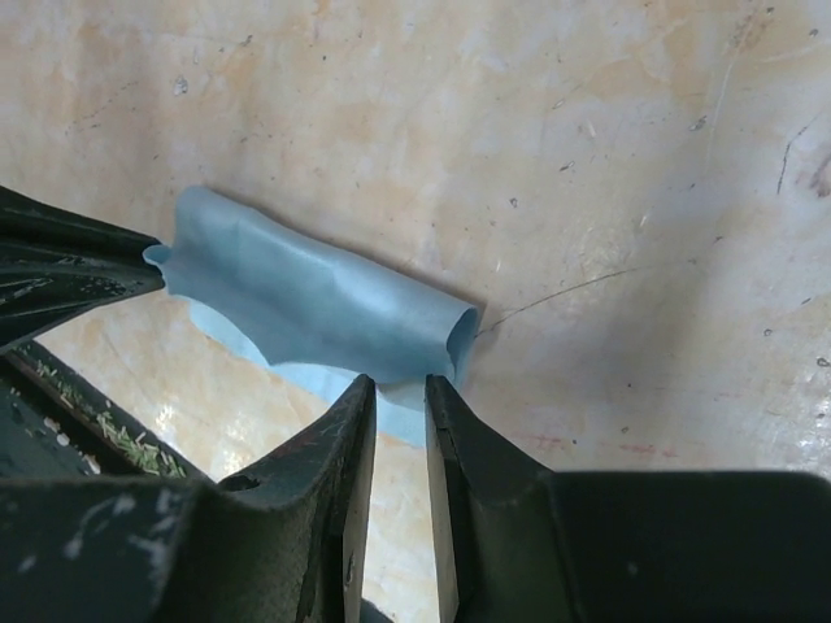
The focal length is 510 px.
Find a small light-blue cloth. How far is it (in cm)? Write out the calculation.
Position in the image: (295, 304)
Opposite edges: (276, 373), (335, 248)
Size in pixels = sqrt((335 - 276)^2 + (373 - 248)^2) = 138 px
Physical size: about 4.7 cm
Distance = focal length * physical size / size in pixels = 510 * 4.7 / 138 = 17.4 cm
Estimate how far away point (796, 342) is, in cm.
11.9
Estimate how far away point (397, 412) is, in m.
0.17
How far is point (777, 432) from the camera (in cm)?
12.2
